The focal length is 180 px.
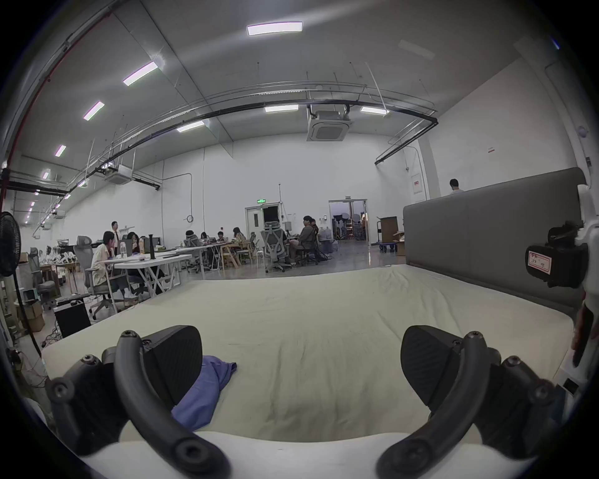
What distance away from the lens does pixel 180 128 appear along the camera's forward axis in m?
4.728

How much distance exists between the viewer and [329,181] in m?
7.346

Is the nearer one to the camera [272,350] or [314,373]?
[314,373]

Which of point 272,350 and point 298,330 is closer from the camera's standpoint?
point 272,350

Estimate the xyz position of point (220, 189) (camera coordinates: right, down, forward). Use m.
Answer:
(-3.471, -2.240, 7.068)

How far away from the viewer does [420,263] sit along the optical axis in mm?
1191

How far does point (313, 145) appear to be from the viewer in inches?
284.66

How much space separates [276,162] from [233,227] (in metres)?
3.356

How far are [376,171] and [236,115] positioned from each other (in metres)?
6.412

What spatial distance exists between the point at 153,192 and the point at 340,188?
30.028 feet

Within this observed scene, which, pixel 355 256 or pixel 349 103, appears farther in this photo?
pixel 355 256

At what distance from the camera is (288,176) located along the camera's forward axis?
7.241m

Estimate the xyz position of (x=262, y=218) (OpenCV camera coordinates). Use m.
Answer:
(-1.541, -0.899, 7.244)

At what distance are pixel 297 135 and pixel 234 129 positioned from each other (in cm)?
282.7

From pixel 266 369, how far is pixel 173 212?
893.1 cm

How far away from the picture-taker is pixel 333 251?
6.436 m

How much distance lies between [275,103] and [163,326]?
169.94 inches

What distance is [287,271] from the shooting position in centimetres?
408.9

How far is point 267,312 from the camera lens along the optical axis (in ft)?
2.550

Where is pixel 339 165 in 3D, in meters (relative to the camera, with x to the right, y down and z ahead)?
(1.747, -3.349, 7.334)

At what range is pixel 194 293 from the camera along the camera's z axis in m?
1.087

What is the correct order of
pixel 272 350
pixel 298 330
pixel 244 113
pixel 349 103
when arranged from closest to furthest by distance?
pixel 272 350
pixel 298 330
pixel 349 103
pixel 244 113

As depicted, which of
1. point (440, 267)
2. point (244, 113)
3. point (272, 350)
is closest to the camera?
point (272, 350)
